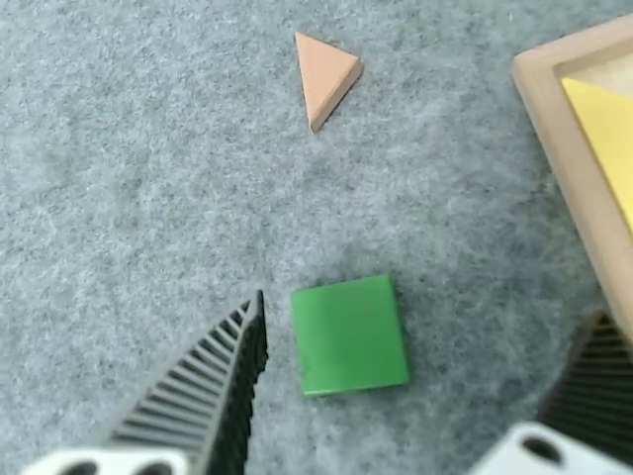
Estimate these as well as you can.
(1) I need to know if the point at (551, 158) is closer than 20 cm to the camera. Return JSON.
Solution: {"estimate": true}
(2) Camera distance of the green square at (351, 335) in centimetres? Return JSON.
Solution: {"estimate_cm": 14.5}
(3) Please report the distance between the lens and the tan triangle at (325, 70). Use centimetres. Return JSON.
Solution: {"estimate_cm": 17.7}
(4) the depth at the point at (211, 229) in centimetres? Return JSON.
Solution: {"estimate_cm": 18.1}
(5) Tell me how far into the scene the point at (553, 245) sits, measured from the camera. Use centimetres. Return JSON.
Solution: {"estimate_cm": 14.1}
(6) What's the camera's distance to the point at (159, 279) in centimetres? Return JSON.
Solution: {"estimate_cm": 18.1}
